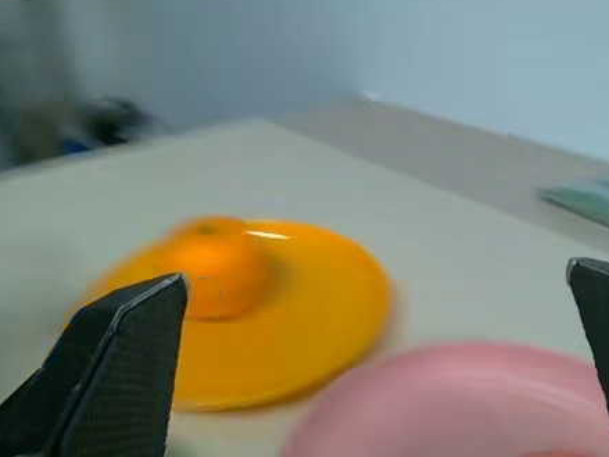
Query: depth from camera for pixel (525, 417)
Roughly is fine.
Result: roughly 26 centimeters
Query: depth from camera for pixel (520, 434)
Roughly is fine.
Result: roughly 25 centimeters
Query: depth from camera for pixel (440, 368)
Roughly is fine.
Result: roughly 29 centimeters
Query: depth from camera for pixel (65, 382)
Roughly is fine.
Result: roughly 6 centimeters
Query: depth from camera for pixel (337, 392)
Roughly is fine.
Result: roughly 28 centimeters
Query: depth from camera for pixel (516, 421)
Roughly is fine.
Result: roughly 26 centimeters
